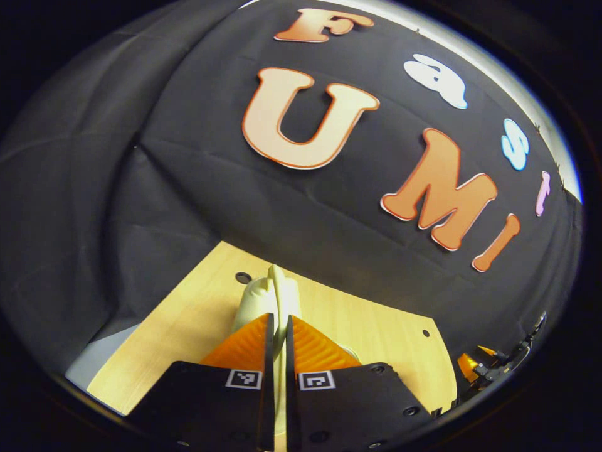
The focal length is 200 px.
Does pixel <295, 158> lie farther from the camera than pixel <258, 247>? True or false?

false

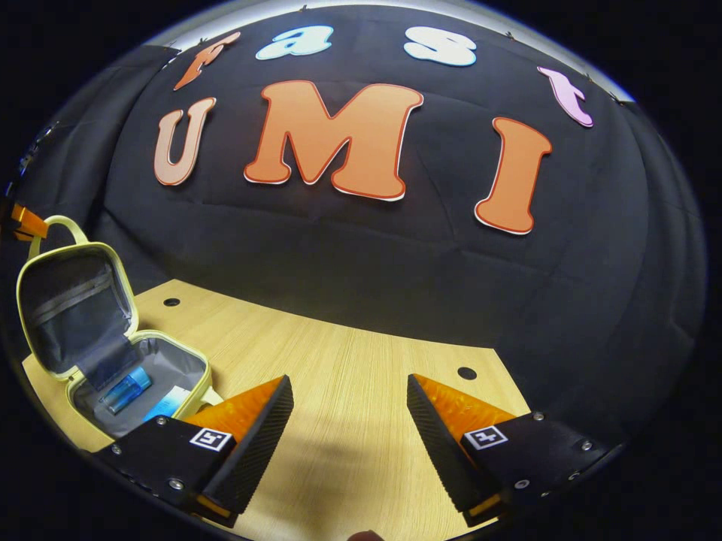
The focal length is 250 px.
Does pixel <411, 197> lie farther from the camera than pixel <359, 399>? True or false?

true

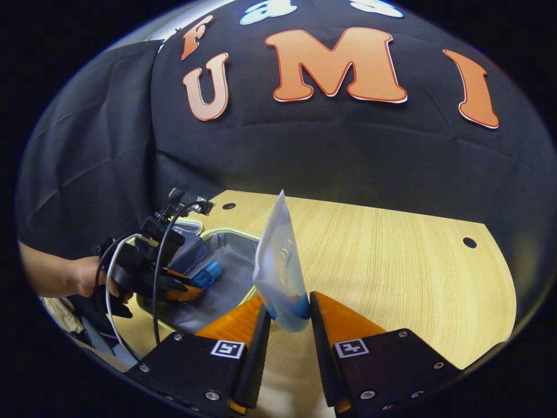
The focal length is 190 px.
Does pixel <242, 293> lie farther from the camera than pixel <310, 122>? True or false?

false

